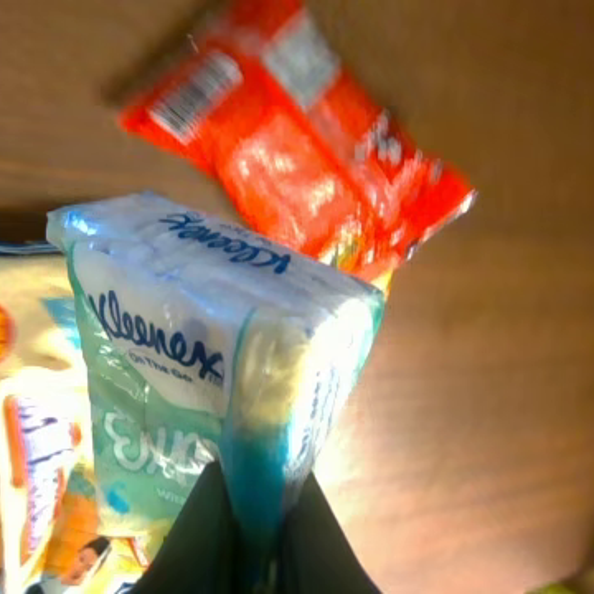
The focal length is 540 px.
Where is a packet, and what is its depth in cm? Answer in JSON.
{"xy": [261, 109], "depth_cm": 25.4}
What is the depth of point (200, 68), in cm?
25.4
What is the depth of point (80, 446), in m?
0.259
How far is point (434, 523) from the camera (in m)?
0.464
